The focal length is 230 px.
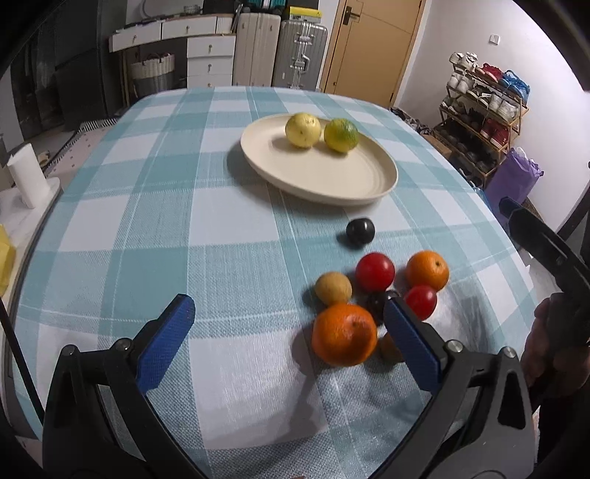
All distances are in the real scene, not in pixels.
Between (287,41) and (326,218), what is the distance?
5.357ft

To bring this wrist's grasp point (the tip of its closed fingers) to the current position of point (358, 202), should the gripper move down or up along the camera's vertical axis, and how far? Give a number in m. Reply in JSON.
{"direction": "up", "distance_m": 0.062}

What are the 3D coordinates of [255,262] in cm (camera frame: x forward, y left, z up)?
(17.4, 2.6, -2.4)

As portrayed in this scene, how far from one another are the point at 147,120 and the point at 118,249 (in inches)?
11.39

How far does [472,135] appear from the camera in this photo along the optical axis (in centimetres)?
119.9

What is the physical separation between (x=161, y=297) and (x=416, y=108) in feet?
8.717

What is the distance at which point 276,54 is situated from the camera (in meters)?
1.268

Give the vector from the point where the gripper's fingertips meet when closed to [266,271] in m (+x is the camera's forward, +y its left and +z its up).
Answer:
(0.040, 0.017, 0.004)

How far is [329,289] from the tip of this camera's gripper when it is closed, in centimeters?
3.0

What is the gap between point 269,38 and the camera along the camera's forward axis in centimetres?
114.0

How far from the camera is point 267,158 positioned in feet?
0.856

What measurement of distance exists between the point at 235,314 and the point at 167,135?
11.19 inches

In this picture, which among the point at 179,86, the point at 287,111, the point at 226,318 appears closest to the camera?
the point at 226,318

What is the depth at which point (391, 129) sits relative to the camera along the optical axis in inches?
17.59

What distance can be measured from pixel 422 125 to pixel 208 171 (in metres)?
2.173

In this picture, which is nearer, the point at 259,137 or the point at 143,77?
the point at 259,137

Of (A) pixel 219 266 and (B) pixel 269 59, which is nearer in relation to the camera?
(A) pixel 219 266

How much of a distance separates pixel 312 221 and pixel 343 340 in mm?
122

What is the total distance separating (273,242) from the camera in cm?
18.9

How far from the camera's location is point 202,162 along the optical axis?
0.248 m

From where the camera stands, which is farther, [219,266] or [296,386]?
[219,266]

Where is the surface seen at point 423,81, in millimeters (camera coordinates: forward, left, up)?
(1682, -1409, 1567)

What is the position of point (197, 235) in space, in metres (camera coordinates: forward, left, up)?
(0.180, 0.077, -0.004)

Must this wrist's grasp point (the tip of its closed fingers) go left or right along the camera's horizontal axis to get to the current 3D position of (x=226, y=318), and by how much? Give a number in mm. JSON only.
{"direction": "left", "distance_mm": 42}

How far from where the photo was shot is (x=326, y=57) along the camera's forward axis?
1.690 metres

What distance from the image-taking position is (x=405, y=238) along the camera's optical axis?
21.9cm

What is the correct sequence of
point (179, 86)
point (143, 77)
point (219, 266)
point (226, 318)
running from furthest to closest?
1. point (179, 86)
2. point (143, 77)
3. point (219, 266)
4. point (226, 318)
